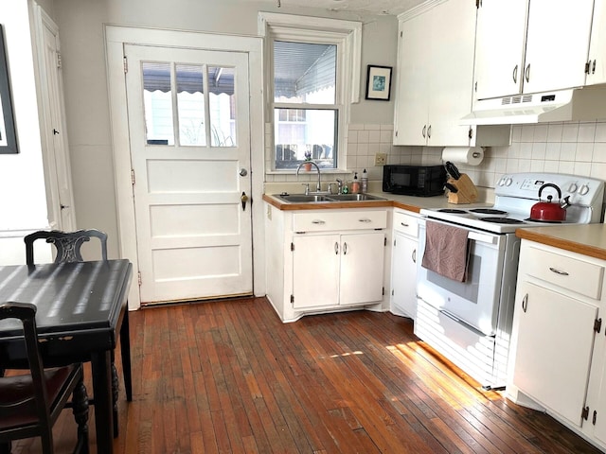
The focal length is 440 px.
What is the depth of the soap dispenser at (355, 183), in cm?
381.6
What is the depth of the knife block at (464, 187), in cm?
316.8
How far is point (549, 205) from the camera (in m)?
2.42
